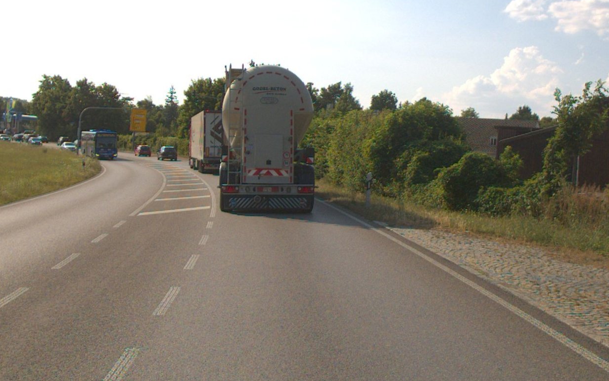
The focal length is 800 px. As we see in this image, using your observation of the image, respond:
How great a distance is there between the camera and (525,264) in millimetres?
12075

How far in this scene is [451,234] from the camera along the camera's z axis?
16392 mm

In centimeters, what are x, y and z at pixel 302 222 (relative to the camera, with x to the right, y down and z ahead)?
(-6, 70, 1870)

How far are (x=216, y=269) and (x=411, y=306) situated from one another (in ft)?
10.9

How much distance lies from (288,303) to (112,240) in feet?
21.7

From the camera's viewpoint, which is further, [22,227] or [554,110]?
[554,110]

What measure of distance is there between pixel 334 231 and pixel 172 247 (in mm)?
4401

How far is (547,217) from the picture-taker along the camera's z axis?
19.9 meters

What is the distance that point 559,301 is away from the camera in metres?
8.98

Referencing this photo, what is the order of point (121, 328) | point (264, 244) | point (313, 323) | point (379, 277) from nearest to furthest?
point (121, 328)
point (313, 323)
point (379, 277)
point (264, 244)

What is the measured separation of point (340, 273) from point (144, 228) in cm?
663

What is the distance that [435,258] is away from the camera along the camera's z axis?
487 inches

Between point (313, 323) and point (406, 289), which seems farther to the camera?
point (406, 289)

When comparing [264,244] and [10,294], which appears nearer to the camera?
[10,294]

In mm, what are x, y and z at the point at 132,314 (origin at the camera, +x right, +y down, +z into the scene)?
(-1639, 1126, 7687)

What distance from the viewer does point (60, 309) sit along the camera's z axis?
311 inches

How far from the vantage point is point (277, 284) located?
963 centimetres

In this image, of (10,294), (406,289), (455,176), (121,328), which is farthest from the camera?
(455,176)

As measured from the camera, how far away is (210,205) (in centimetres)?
2334

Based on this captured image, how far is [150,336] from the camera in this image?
6747 mm

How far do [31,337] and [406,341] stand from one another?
3152mm

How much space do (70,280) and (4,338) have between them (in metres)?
3.13

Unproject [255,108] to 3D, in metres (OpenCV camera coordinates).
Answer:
(-1.30, -2.03, 20.84)
